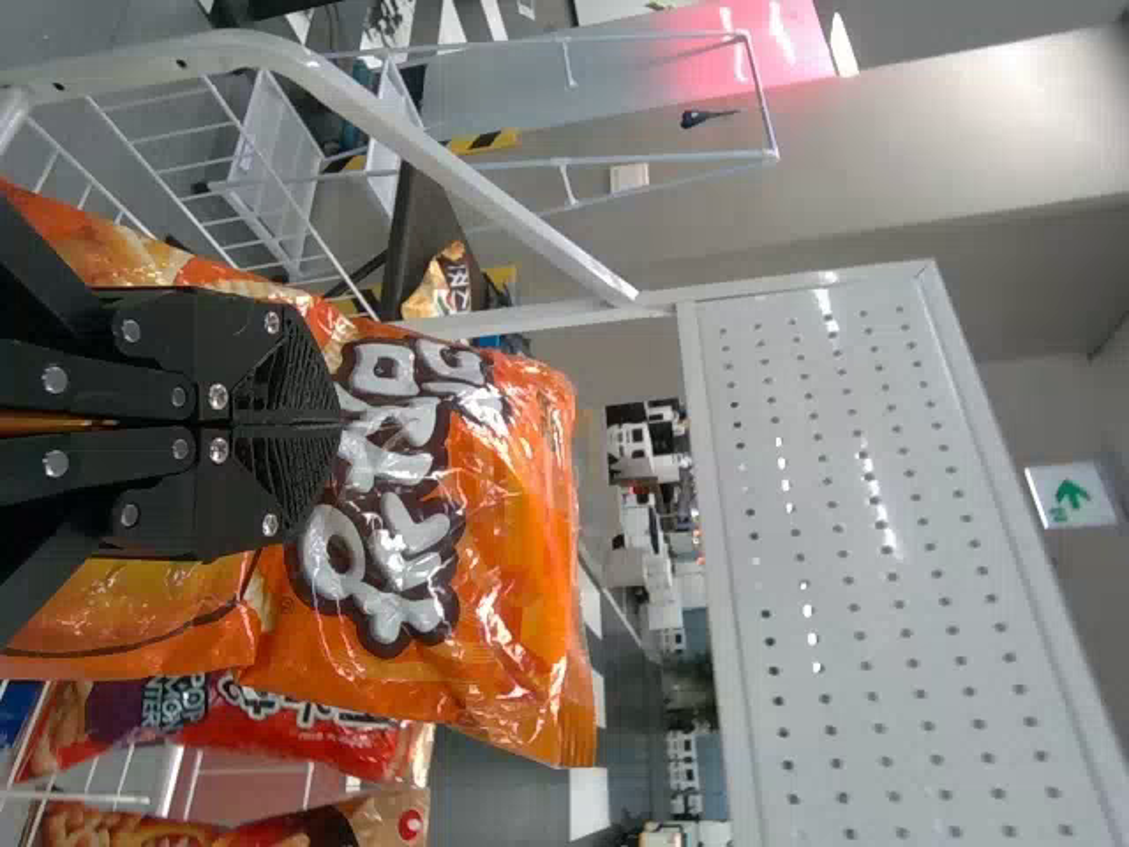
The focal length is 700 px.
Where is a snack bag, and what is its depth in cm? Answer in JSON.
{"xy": [205, 710], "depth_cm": 35.7}
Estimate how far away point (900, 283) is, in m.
0.504
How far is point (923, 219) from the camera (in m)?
1.818
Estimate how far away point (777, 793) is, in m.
0.359
